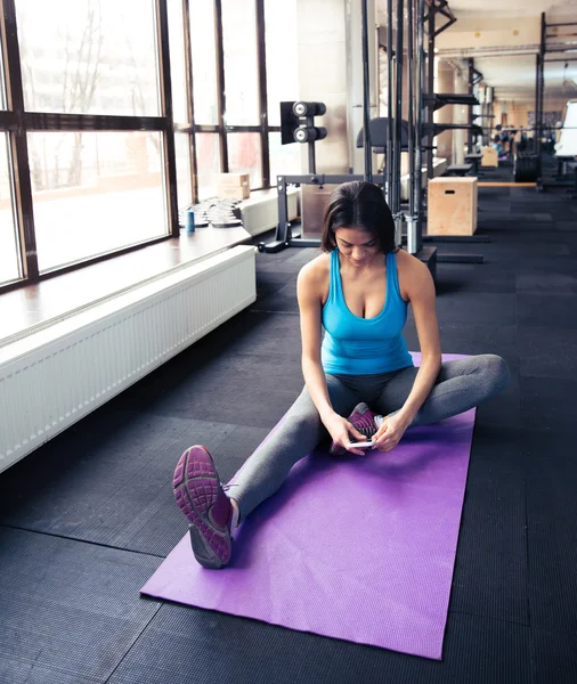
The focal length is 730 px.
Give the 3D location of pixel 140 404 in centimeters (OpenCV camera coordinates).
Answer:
(-55, 23, 273)

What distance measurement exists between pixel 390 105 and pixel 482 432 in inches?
71.1

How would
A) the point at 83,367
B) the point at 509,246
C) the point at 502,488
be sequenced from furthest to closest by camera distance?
the point at 509,246 → the point at 83,367 → the point at 502,488

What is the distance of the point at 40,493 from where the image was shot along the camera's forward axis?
6.78 feet

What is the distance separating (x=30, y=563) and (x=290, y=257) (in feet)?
14.2

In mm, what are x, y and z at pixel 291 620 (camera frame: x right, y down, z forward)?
(6, 561, 1469)

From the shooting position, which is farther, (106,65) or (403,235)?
(403,235)

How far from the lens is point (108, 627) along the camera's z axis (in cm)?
149

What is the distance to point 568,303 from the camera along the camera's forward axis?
404cm

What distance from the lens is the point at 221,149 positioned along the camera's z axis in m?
6.75

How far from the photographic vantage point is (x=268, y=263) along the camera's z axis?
5539 mm

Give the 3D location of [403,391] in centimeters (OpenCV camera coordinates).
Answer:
(34, 15, 218)

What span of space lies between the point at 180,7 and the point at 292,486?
512 centimetres

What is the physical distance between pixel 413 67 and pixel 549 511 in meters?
2.91

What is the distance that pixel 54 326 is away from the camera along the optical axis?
2.48 meters

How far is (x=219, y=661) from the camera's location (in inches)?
54.2

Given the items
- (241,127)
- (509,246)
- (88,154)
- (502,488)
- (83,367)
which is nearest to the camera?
(502,488)

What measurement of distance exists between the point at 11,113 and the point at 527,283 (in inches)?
125

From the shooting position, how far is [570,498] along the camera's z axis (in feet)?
6.35

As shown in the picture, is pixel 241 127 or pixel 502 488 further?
pixel 241 127

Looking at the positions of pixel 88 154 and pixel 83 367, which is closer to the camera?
pixel 83 367

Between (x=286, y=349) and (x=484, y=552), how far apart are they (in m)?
1.78

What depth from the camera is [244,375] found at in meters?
3.02
